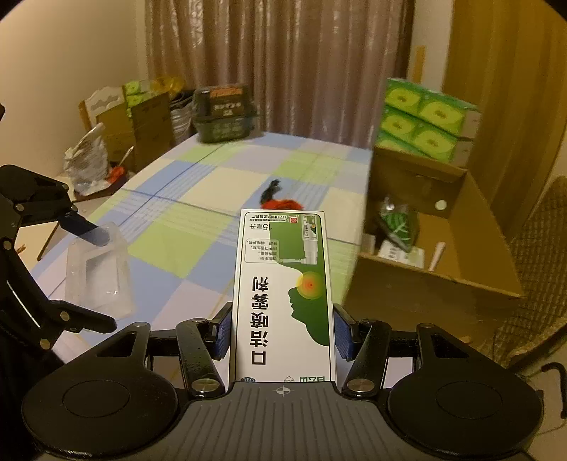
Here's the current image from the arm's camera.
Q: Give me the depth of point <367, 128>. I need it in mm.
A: Around 1464 millimetres.
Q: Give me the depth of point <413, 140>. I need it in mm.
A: Around 597 millimetres.
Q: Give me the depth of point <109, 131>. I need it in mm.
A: Around 1080 millimetres.
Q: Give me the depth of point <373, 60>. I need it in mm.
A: Around 1167 millimetres.
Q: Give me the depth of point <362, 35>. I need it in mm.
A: Around 1096 millimetres.
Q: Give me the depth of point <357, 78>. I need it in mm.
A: Around 1278 millimetres.
